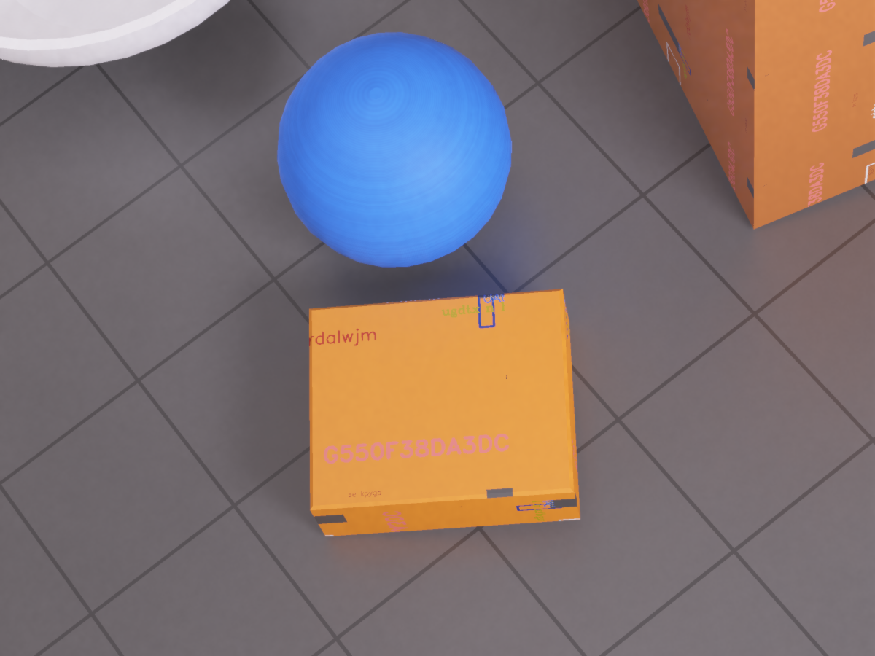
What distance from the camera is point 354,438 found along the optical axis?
506 mm

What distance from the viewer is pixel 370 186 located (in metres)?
0.500

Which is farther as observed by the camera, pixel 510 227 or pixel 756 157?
pixel 510 227

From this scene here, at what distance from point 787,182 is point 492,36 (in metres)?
0.094

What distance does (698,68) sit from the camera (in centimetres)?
52.2

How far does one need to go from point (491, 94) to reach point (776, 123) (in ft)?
0.228

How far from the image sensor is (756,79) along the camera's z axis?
468mm

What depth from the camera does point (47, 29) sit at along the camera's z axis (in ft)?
1.898

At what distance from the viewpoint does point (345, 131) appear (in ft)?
1.642

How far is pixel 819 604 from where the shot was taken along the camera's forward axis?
0.499 meters

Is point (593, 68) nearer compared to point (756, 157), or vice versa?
point (756, 157)

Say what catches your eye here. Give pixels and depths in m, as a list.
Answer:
- ball (394, 149): 0.498 m

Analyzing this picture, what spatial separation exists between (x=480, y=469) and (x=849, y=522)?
87mm

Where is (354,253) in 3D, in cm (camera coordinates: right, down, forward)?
(-2.0, -1.8, 51.8)

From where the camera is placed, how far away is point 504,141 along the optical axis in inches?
20.33

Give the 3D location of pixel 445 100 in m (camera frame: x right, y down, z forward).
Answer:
(0.002, -0.053, 0.503)

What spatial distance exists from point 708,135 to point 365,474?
0.125 m

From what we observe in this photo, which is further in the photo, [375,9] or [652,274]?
[375,9]
